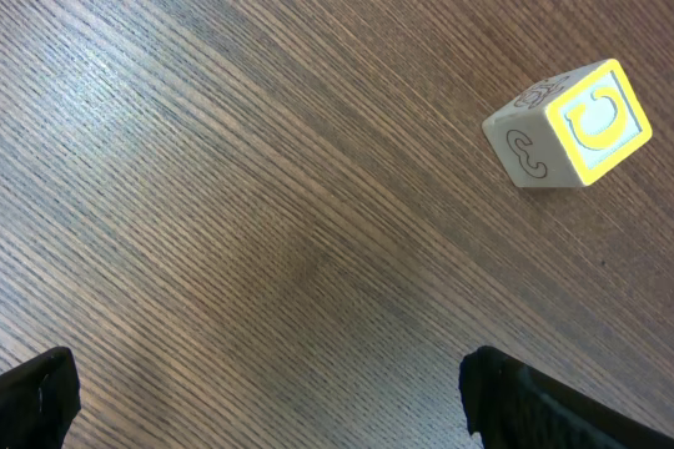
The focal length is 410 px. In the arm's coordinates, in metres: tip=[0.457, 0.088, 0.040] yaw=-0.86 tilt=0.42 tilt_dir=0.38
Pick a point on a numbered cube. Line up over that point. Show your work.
Numbered cube: pixel (571, 126)
Going straight down, the gripper lands at: (253, 308)
Gap right in the picture ≈ 0.097 m
Gap up in the picture ≈ 0.064 m
Picture right, in the arm's axes = (cos(yaw), sin(yaw)) = (cos(-0.86), sin(-0.86)) = (0.652, -0.758)
Picture up, in the arm's axes = (-sin(yaw), cos(yaw)) = (0.758, 0.652)
Move = gap right × picture right + gap up × picture up = 0.097 × (0.652, -0.758) + 0.064 × (0.758, 0.652) = (0.112, -0.032) m
New position = tip + move = (0.457, 0.088) + (0.112, -0.032) = (0.569, 0.056) m
Distance to move = √(0.112² + (-0.032)²) = 0.116 m
Lined up already (within 0.02 m)? 0.116 ≥ 0.02, so no
